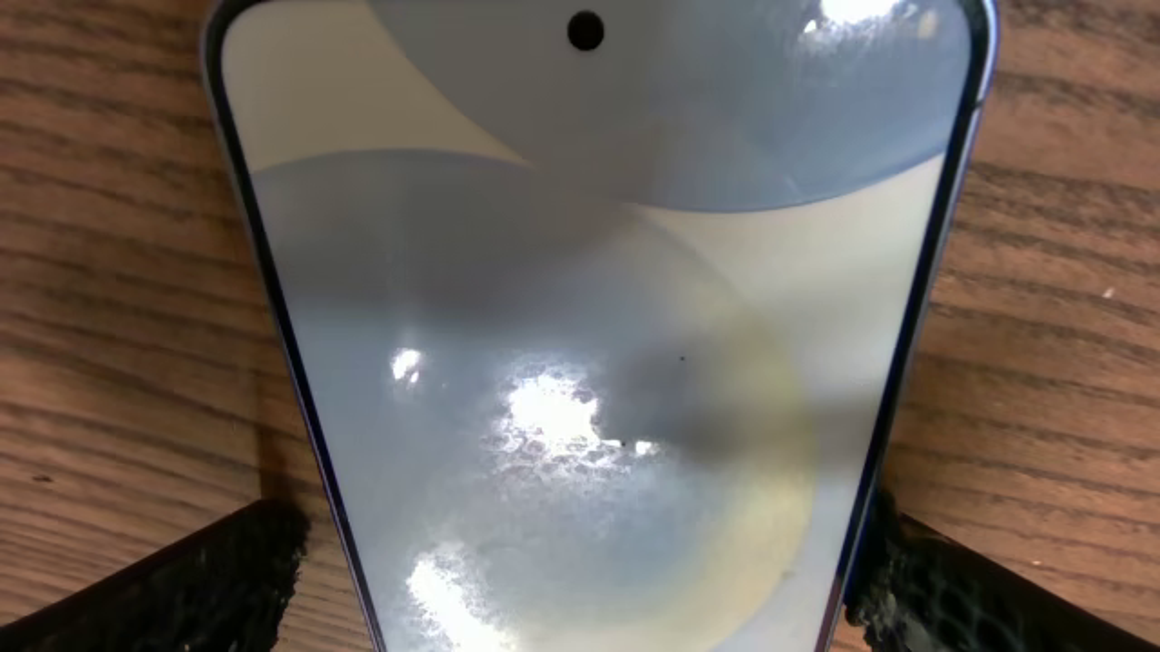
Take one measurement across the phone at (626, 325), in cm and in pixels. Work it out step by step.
True size ≈ 8.1 cm
Edges: (280, 325), (918, 325)
Size in pixels = 918 − 280 = 638 px
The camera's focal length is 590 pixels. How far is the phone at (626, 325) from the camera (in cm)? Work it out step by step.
Depth = focal length × true size / size in pixels = 590 × 8.1 / 638 = 7.5 cm
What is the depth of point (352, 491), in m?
0.09
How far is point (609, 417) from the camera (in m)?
0.08
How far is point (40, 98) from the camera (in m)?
0.07
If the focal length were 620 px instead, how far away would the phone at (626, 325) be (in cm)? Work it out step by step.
Depth = focal length × true size / size in pixels = 620 × 8.1 / 638 = 7.9 cm
